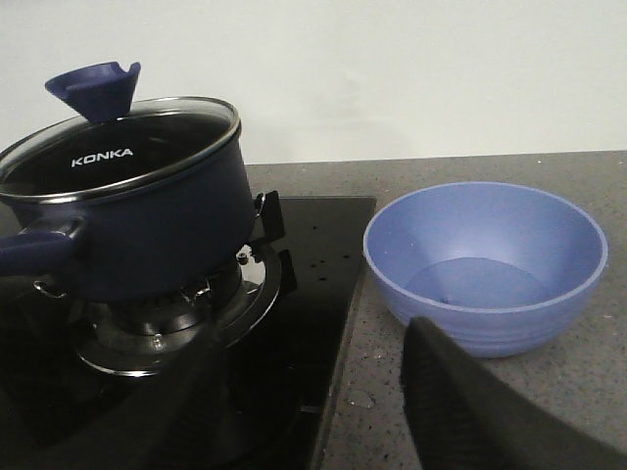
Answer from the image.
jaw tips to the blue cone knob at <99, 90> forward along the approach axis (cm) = 22.3
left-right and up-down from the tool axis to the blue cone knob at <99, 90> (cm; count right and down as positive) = [-13.7, -4.3]
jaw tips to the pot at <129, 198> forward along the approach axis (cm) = 16.8
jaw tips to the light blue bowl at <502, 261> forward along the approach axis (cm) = 24.4
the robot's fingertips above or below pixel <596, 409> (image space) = above
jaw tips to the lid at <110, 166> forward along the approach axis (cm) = 18.2
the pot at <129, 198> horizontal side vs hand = left
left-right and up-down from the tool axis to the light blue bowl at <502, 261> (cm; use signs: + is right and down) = [14.8, 9.0]
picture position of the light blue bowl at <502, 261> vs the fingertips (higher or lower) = higher
